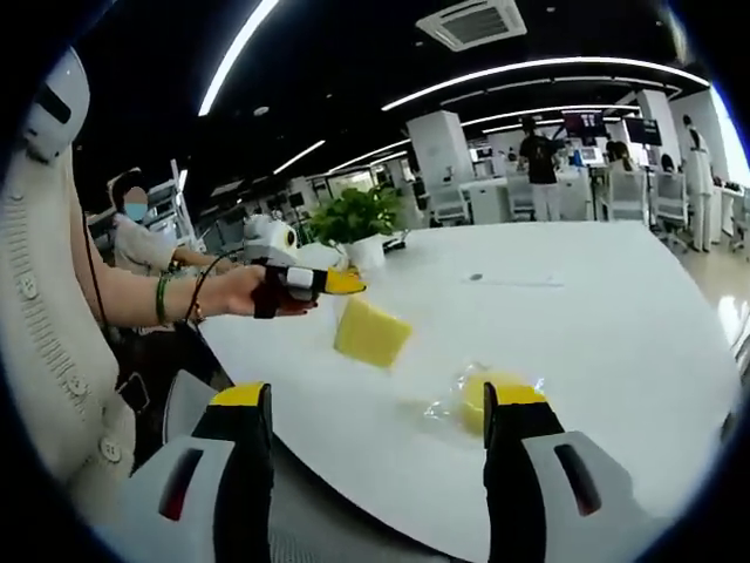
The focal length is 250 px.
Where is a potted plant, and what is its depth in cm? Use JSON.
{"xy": [358, 217], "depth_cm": 85.2}
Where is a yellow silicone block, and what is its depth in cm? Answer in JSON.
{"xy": [370, 337], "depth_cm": 30.2}
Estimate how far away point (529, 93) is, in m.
3.818
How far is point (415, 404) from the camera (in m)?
0.335
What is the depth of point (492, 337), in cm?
41.6
